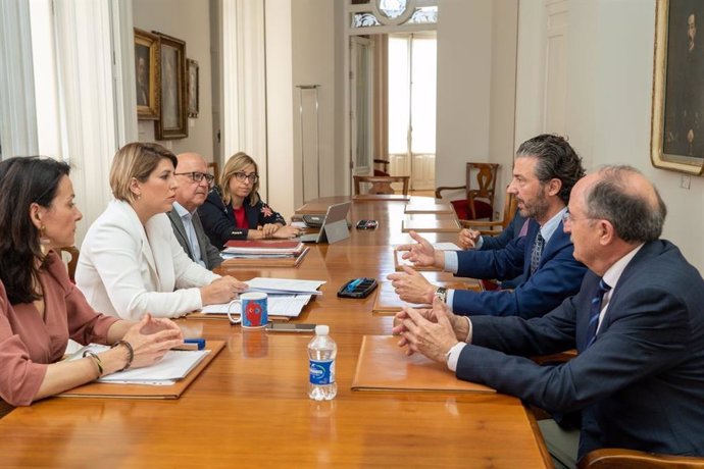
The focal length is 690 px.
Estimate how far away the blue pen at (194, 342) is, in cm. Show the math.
Edge pixels: (183, 343), (205, 343)
True span parallel to the image plane ≈ 6.2 cm
Apparent span = 205 − 183 = 22 px
Depth = focal length × true span / apparent span = 690 × 6.2 / 22 = 194.5 cm
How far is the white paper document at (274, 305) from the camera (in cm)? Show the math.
Edge pixels: (204, 307), (305, 306)
True span parallel to the image plane ≈ 34.5 cm
Apparent span = √((305 − 204)² + (307 − 306)²) = 101 px
Depth = focal length × true span / apparent span = 690 × 34.5 / 101 = 235.7 cm
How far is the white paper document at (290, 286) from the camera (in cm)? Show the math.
Edge pixels: (245, 283), (320, 287)
True span parallel to the image plane ≈ 28.7 cm
Apparent span = √((320 − 245)² + (287 − 283)²) = 75 px
Depth = focal length × true span / apparent span = 690 × 28.7 / 75 = 264.0 cm
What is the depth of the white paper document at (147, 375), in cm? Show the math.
Edge pixels: (67, 357), (198, 364)
True span parallel to the image plane ≈ 32.5 cm
Apparent span = √((198 − 67)² + (364 − 357)²) = 131 px
Depth = focal length × true span / apparent span = 690 × 32.5 / 131 = 171.2 cm
